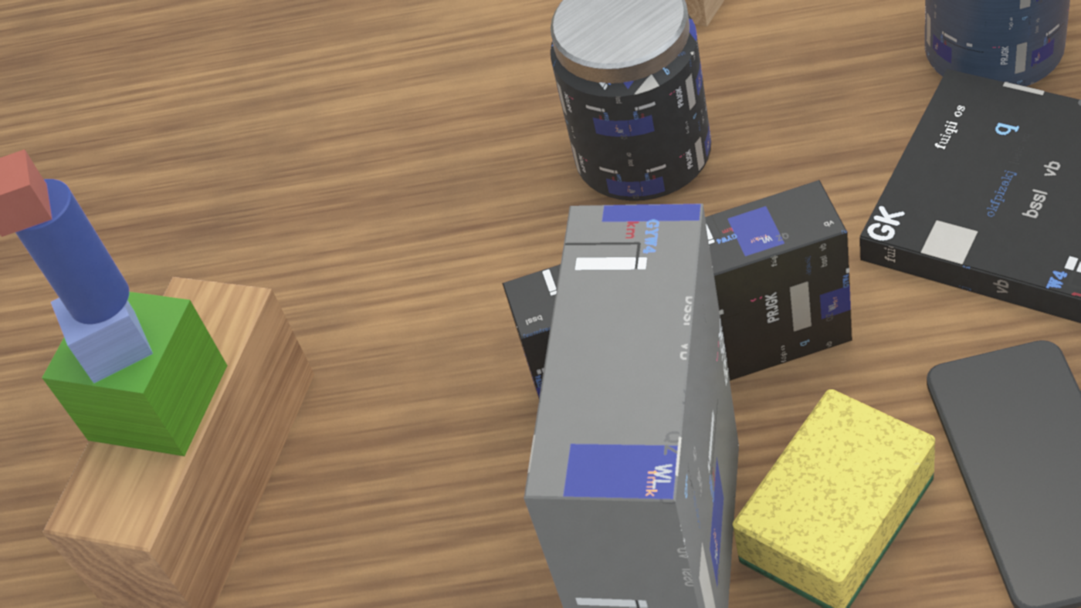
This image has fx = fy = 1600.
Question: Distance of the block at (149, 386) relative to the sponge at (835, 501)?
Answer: around 32.7 cm

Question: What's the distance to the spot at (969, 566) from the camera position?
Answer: around 76.8 cm

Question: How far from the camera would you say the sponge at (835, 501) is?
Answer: around 75.9 cm

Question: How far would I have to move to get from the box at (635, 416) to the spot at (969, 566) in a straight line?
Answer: around 23.8 cm

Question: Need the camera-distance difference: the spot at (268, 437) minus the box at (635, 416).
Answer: around 24.2 cm

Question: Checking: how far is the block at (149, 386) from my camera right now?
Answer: around 75.0 cm

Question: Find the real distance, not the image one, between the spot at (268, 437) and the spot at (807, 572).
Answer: around 29.9 cm

